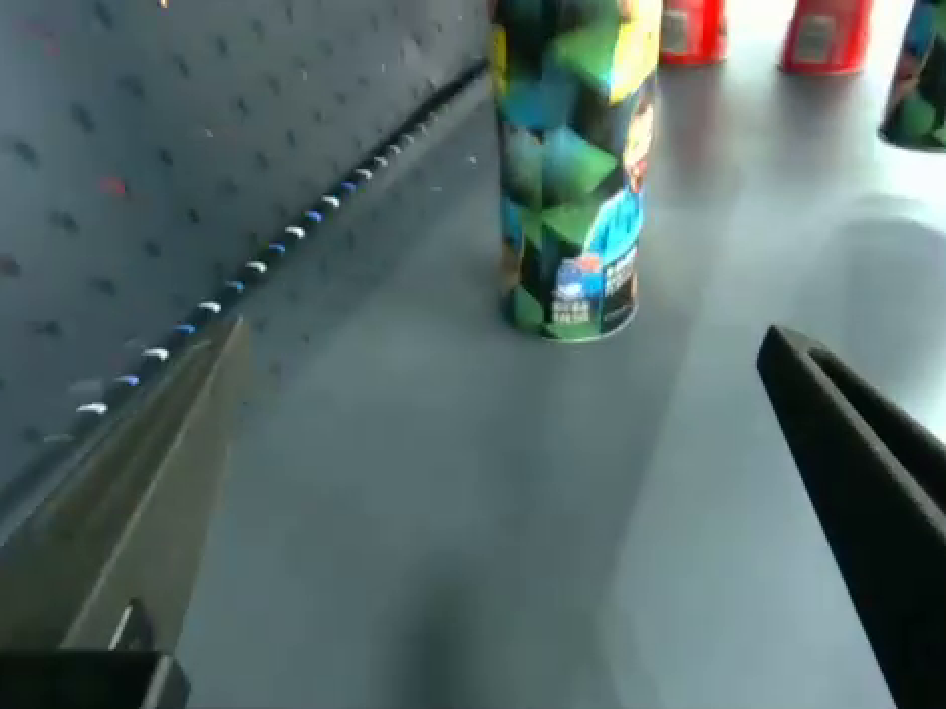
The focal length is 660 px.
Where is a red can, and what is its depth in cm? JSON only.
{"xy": [826, 49], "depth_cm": 50.6}
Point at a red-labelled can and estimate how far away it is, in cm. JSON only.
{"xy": [699, 33], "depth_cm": 53.5}
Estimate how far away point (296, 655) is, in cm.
22.3
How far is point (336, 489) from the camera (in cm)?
27.7
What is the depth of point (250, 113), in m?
0.292
